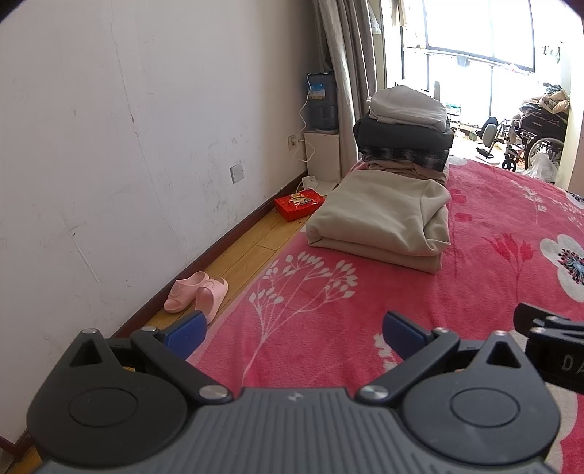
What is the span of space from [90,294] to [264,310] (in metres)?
0.757

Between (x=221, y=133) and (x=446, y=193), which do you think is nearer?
(x=446, y=193)

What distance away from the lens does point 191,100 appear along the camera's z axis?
924 mm

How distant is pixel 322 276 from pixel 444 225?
0.225 m

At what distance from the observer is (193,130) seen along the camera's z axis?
985mm

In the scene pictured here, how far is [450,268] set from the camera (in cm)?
40.4

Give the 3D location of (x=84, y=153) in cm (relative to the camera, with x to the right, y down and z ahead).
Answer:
(-64.8, -29.6, 62.1)

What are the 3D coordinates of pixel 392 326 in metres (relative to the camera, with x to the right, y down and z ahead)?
(0.048, 0.038, 0.124)

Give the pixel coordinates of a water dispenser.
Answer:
(321,106)

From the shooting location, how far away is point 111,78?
23.81 inches

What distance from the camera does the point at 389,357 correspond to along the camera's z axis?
298 millimetres

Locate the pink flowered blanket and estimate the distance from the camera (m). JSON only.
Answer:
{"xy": [475, 284], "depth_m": 0.369}

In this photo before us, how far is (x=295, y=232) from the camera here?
55.75 inches

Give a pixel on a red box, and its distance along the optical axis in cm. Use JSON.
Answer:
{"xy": [299, 204], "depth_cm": 152.4}

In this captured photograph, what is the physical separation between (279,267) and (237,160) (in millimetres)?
940

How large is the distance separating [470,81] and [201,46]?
301.0 cm

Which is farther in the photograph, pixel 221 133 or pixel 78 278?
pixel 221 133

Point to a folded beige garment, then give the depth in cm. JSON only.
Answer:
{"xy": [383, 215], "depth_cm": 44.5}

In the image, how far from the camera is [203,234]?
1.183 m

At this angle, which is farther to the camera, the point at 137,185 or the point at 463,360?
the point at 137,185

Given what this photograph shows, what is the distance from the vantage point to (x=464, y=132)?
8.358 ft
